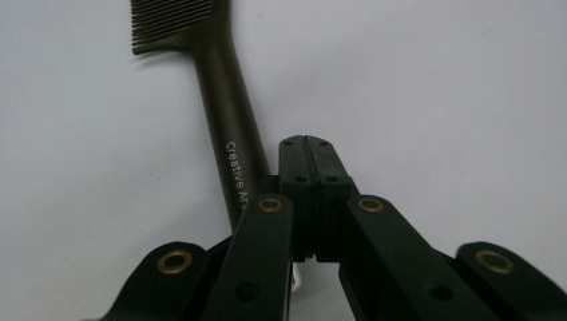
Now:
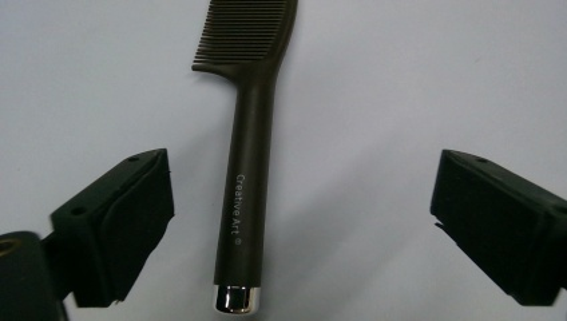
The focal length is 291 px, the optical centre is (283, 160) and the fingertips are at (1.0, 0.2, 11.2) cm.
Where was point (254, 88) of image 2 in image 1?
[213, 47]
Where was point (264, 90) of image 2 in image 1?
[223, 47]
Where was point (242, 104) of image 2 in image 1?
[204, 69]
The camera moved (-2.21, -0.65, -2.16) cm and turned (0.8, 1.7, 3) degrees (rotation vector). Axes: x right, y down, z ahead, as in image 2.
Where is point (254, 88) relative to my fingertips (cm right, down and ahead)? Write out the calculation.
In image 1: (213, 47)
Lens distortion: small
Without the rotation = (213, 47) rotated by (-0.8, -1.7, -3) degrees = (198, 55)
Shift in x = 198 - 254 = -56 px
Pixels from centre = 198 - 283 = -85 px
Depth = (focal length × move right - pixels from centre × move ahead) / shift = (291 × (-2.21) - (-85) × (-2.16)) / (-56) = (-643.11 - 183.6) / (-56) = -826.71 / (-56) = 14.8 cm
Right of the camera = (x - centre x) × depth / focal length = (254 - 283) × 14.8 / 291 = -1.5 cm
Down from the camera = (y - centre y) × depth / focal length = (88 - 160) × 14.8 / 291 = -3.7 cm
Offset = (right, down, depth) - fingertips = (-1.5, -3.7, 14.8) - (1.0, 0.2, 11.2) = (-2.5, -3.9, 3.6) cm
Between the fingers? no
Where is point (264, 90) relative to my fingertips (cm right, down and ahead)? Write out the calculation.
In image 1: (223, 47)
Lens distortion: small
Without the rotation = (223, 47) rotated by (-0.8, -1.7, -3) degrees = (209, 54)
Shift in x = 209 - 264 = -55 px
Pixels from centre = 209 - 283 = -74 px
Depth = (focal length × move right - pixels from centre × move ahead) / shift = (291 × (-2.21) - (-74) × (-2.16)) / (-55) = (-643.11 - 159.84) / (-55) = -802.95 / (-55) = 14.6 cm
Right of the camera = (x - centre x) × depth / focal length = (264 - 283) × 14.6 / 291 = -1.0 cm
Down from the camera = (y - centre y) × depth / focal length = (90 - 160) × 14.6 / 291 = -3.5 cm
Offset = (right, down, depth) - fingertips = (-1.0, -3.5, 14.6) - (1.0, 0.2, 11.2) = (-2.0, -3.7, 3.4) cm
Between the fingers? no
